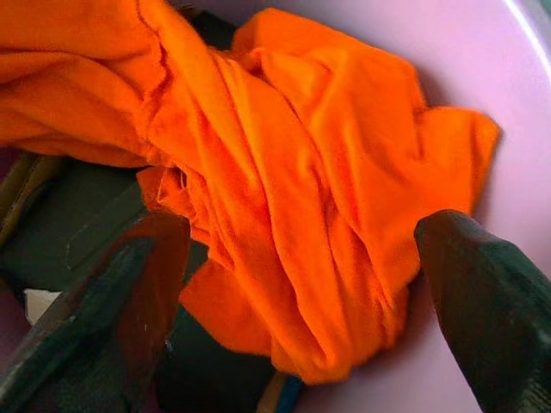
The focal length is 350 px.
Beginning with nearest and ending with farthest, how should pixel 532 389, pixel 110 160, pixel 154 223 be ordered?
pixel 532 389 → pixel 154 223 → pixel 110 160

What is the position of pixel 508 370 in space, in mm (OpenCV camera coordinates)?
(42, 31, 63)

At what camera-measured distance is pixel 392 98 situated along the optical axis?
0.159 m

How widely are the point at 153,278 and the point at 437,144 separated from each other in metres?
0.130

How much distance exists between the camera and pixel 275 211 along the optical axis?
13.7 cm

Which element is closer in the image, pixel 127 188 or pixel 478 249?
pixel 478 249

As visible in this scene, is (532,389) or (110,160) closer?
(532,389)

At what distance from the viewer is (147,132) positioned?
0.533ft

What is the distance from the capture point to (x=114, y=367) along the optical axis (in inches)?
2.42

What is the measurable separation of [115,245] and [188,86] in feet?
0.340

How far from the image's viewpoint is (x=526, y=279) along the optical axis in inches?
2.48

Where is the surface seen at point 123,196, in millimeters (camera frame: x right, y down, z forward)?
(-88, -3, 200)

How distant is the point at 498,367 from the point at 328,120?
10.3cm

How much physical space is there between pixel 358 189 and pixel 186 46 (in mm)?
98

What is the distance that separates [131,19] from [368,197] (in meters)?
0.134

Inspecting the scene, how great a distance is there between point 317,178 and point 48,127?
0.142 metres

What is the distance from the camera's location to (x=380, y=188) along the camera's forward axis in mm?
139

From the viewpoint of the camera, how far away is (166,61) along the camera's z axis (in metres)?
0.165

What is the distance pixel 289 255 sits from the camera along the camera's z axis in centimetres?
13.5

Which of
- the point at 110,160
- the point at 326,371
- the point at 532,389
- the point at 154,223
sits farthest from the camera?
the point at 110,160

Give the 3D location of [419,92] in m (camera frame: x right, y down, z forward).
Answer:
(0.068, -0.052, 0.166)

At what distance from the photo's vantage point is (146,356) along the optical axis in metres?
0.072

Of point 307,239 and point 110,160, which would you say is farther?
point 110,160
